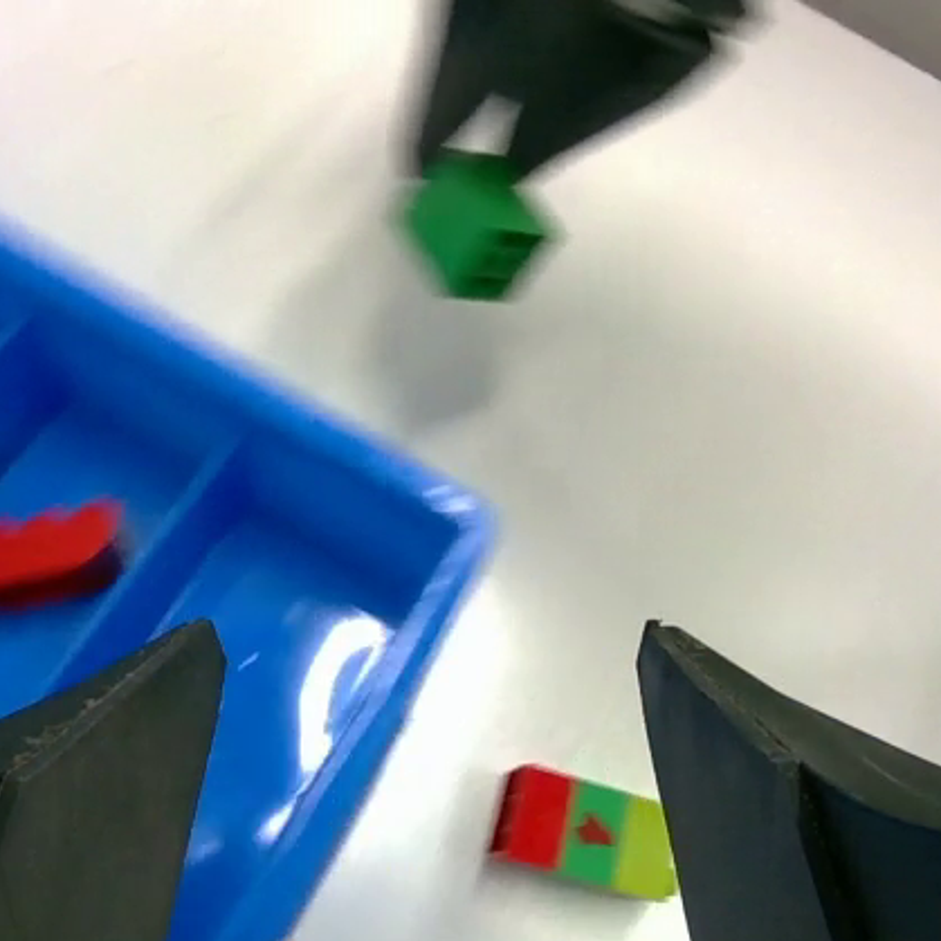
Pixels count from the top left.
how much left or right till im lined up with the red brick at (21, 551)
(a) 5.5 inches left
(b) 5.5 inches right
(a) 5.5 inches left
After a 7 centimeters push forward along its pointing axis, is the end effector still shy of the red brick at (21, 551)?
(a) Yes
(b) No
(a) Yes
